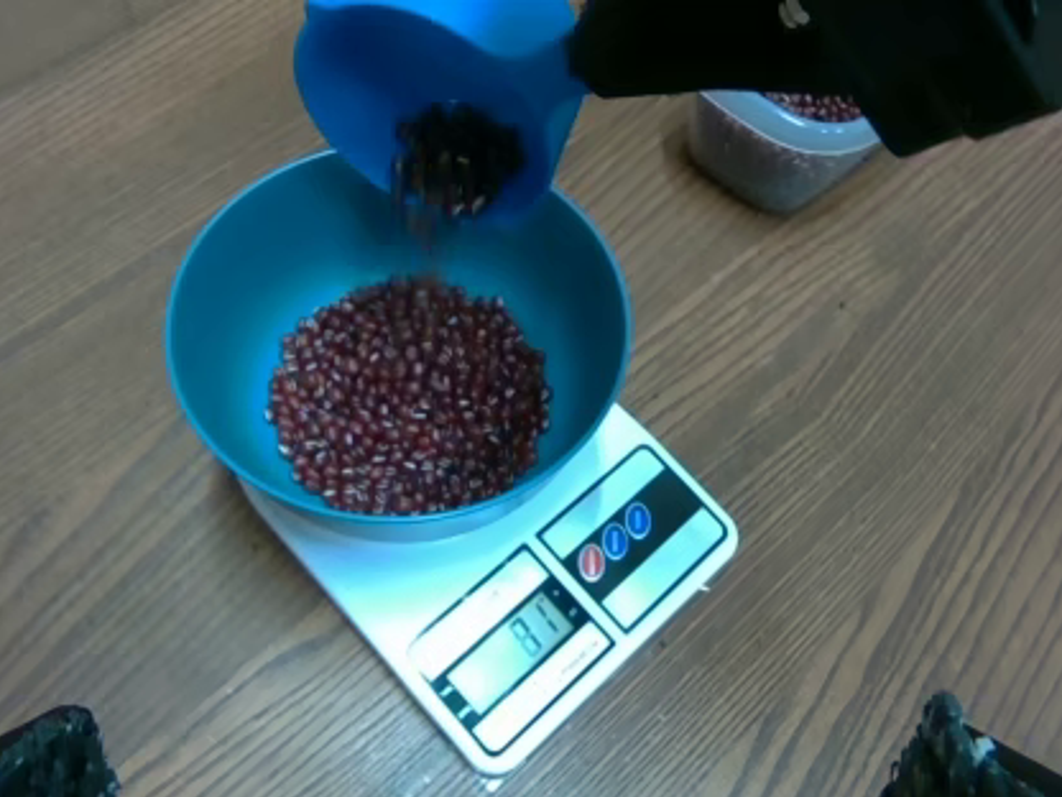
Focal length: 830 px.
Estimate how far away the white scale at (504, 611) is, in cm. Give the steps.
Actual span ≈ 15.0 cm
Edges: (368, 640), (623, 412)
Span in the image = √((623 − 368)² + (640 − 412)²) = 342 px
Distance = focal length × actual span / span in the image = 830 × 15.0 / 342 = 36.4 cm
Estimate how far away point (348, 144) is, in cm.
27.5
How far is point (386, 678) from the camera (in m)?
0.342
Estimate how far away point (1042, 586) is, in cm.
37.7
